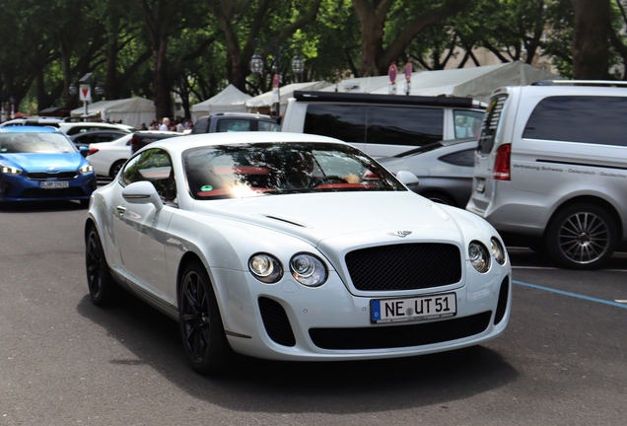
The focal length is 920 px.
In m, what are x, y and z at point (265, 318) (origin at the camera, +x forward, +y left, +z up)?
(4.65, 0.24, -0.53)

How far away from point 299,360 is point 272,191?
1.41 m

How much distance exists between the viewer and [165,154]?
252 inches

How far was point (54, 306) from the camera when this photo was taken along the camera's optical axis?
725 cm

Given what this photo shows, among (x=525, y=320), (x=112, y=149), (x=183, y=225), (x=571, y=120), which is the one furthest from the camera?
(x=112, y=149)

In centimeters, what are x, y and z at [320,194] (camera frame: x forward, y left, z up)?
(568, -5, 11)

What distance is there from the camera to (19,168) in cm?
1617

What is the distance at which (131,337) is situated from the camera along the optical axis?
6.12m

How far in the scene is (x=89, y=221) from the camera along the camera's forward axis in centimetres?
752

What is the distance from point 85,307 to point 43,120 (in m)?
23.4

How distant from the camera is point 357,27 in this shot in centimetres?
4800

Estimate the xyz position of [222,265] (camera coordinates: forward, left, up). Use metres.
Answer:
(4.81, 0.48, -0.28)

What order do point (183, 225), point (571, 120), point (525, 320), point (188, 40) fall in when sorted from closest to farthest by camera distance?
1. point (183, 225)
2. point (525, 320)
3. point (571, 120)
4. point (188, 40)

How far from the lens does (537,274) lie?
9117mm

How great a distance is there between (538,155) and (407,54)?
121ft

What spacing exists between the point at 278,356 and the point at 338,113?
9219 mm

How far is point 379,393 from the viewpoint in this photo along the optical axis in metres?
4.70

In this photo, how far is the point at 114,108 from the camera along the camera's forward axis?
157 feet

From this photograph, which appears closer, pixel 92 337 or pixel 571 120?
pixel 92 337

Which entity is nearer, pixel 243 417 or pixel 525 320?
pixel 243 417

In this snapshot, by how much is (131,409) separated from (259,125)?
14397 mm

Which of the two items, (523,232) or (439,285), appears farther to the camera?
(523,232)

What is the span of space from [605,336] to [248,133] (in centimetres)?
286
